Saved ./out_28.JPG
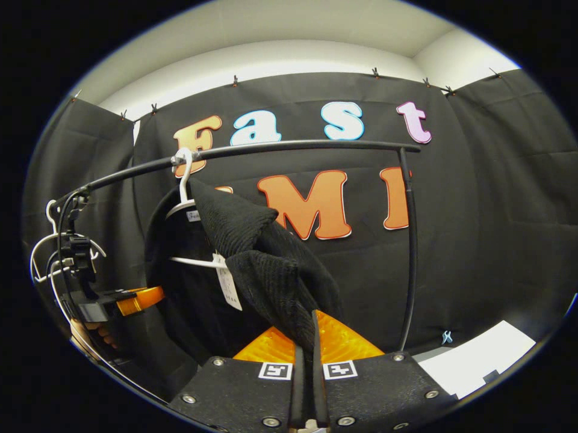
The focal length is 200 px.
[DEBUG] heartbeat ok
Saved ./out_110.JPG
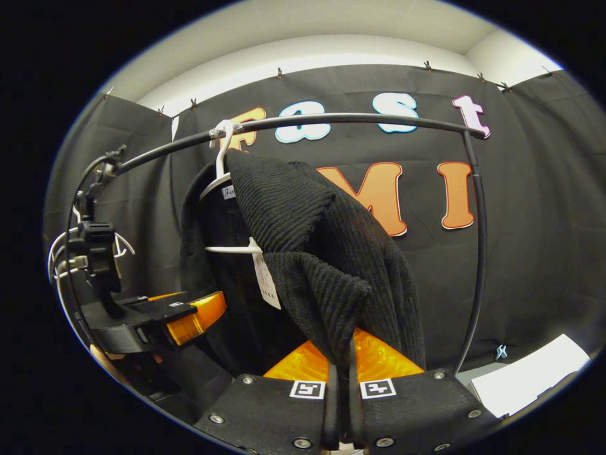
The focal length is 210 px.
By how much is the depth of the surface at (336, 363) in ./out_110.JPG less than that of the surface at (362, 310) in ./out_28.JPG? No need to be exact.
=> 75 centimeters
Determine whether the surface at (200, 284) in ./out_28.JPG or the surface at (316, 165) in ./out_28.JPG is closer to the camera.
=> The surface at (200, 284) in ./out_28.JPG
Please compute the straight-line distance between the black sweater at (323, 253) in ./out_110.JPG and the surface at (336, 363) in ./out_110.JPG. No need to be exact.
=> 8 centimeters
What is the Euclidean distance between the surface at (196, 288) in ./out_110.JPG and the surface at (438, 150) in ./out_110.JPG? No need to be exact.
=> 90 centimeters
